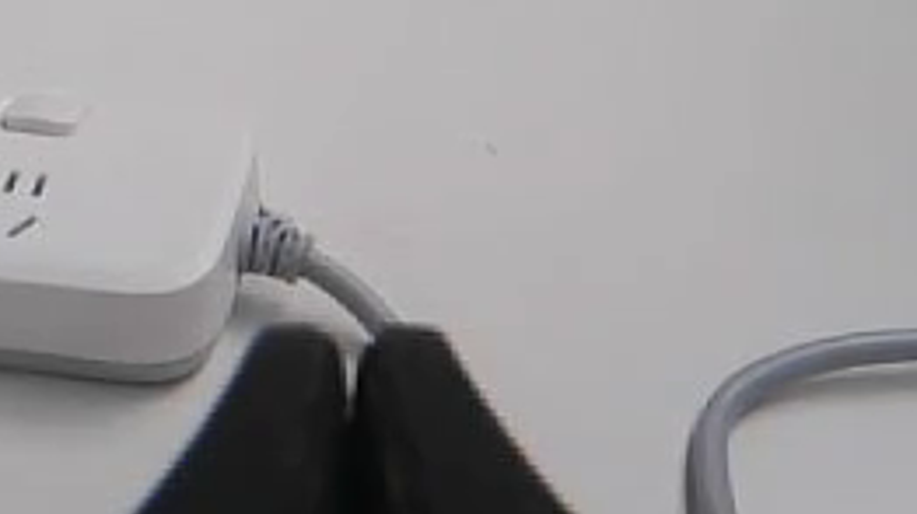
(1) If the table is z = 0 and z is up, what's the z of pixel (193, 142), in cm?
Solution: Around 2.8 centimeters
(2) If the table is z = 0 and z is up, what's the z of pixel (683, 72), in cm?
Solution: Around 0.0 centimeters
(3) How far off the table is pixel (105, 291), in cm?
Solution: Around 2.5 centimeters
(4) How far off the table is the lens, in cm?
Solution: Around 26.6 centimeters
